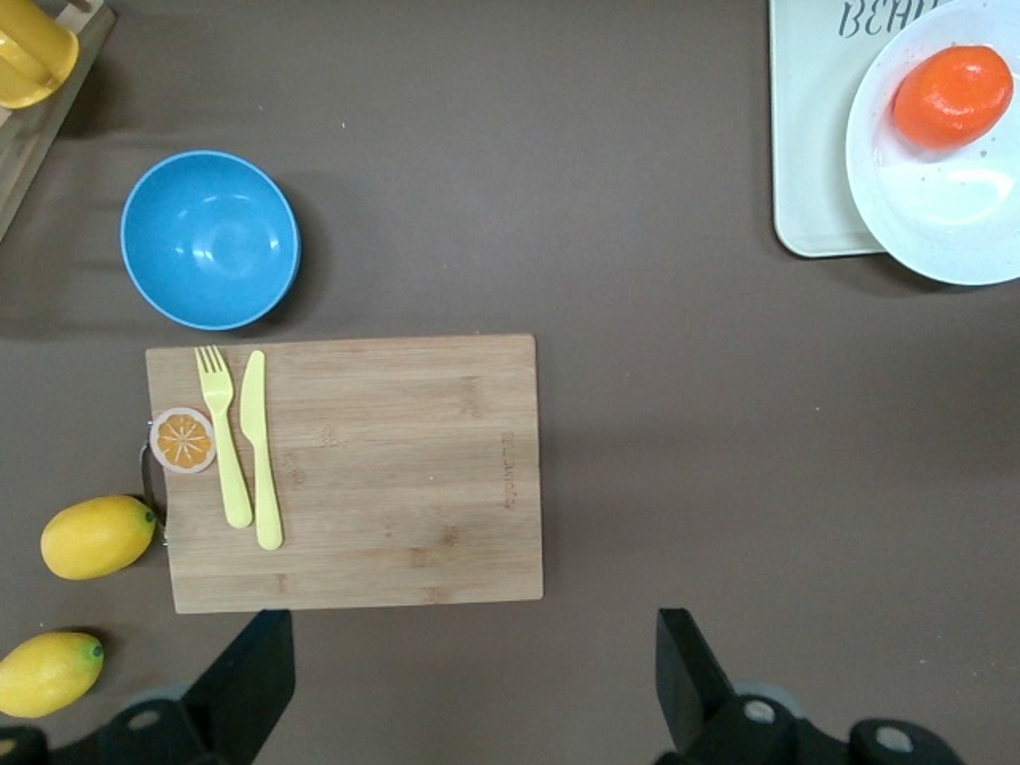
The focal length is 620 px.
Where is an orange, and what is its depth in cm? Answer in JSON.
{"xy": [958, 91], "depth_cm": 47.6}
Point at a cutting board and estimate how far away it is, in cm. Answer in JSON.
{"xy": [405, 437], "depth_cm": 53.3}
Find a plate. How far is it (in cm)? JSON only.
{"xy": [941, 211], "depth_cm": 53.4}
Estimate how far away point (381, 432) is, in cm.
53.2
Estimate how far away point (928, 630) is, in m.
0.581
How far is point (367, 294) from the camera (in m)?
0.531
